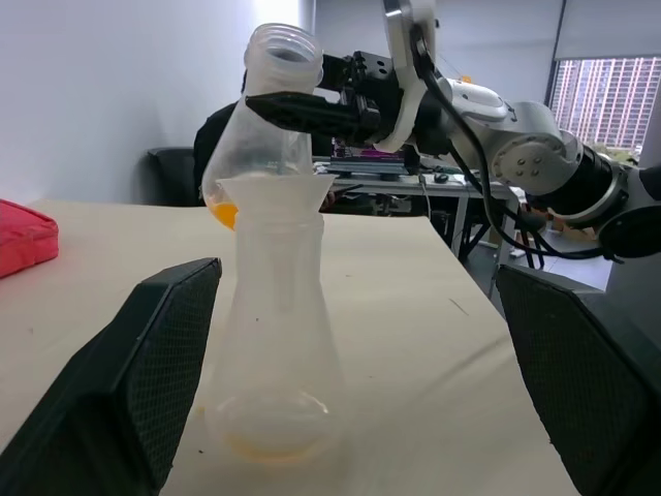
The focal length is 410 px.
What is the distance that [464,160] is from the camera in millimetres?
306

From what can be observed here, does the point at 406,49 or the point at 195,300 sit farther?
the point at 406,49

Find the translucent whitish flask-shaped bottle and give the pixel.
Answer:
(274, 341)

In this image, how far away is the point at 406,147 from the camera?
0.306 m

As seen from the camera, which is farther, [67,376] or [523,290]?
[523,290]

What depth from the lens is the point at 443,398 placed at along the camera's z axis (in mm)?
282

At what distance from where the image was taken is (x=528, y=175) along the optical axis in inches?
12.16

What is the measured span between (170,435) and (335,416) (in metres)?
0.200

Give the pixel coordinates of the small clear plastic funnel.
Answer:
(276, 190)

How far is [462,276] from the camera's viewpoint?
1.719 ft

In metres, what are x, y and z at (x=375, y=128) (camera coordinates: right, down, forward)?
(0.029, -0.080, 0.268)

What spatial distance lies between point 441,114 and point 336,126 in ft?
0.266

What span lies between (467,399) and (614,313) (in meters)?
0.240

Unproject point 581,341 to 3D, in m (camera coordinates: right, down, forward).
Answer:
(0.042, 0.015, 0.068)

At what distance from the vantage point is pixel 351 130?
0.872 ft

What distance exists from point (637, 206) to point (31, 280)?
582mm

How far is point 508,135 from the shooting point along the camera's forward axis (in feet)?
0.939

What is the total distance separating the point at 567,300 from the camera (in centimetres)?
7.2

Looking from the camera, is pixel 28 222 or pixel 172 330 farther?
pixel 28 222
